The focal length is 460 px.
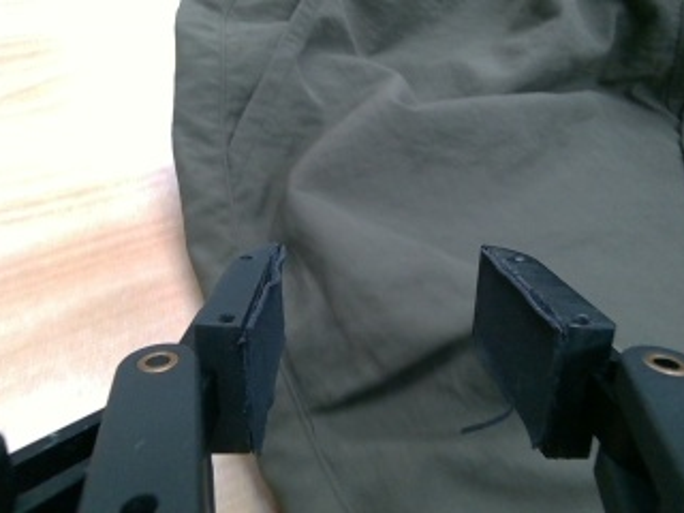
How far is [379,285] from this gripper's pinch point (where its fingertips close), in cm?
2.4

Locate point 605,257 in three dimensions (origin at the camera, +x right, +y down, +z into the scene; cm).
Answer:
(10.3, 0.0, 18.1)

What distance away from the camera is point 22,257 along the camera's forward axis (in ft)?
0.444

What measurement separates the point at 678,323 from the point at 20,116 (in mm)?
251

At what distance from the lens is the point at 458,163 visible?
18.3cm

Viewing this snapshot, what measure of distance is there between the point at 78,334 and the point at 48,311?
1.2cm

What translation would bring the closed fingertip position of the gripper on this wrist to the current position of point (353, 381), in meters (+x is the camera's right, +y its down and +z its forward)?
(-0.007, 0.027, 0.011)

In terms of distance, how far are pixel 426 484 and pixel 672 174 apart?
0.632 feet

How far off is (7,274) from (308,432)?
9.8cm

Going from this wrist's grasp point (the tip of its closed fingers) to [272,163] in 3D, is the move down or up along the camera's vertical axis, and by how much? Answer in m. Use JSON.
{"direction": "up", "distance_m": 0.039}

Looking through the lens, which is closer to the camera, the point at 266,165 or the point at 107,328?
the point at 107,328

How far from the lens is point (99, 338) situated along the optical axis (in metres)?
0.127

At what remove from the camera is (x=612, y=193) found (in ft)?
0.657

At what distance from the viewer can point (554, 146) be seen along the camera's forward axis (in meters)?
0.204

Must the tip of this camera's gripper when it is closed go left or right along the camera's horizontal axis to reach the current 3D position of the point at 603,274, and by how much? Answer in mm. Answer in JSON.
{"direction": "right", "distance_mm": 90}

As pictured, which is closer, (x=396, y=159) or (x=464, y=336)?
(x=464, y=336)

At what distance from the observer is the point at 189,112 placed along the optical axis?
16.1 centimetres

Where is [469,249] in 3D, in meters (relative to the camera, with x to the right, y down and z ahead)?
(0.046, -0.003, 0.167)

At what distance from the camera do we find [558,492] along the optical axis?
119mm

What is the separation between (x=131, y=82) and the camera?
18.6cm

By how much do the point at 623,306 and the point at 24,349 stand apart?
0.194m

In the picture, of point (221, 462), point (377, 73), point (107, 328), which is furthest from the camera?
point (377, 73)

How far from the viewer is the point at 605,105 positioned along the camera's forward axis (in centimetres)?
22.8

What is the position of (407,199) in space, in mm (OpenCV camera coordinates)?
(24, -21, 171)

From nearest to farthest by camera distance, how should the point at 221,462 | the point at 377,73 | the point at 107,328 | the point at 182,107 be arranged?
the point at 221,462 → the point at 107,328 → the point at 182,107 → the point at 377,73

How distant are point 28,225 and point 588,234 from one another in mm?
201

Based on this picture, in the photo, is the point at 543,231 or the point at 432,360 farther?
the point at 543,231
